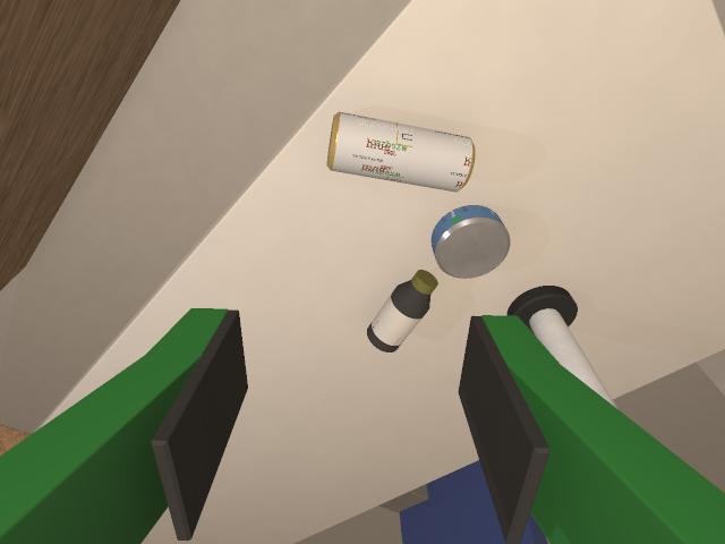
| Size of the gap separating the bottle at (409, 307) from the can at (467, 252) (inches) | 0.7 |
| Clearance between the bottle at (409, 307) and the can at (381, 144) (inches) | 4.6 |
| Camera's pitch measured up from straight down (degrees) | 39 |
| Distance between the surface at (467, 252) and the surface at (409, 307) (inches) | 3.8 |
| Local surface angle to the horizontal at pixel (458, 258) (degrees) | 0 |
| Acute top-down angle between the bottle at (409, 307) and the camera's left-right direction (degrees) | 64 |
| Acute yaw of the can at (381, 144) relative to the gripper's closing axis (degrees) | 10 |
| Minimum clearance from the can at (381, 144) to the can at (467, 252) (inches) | 1.5 |
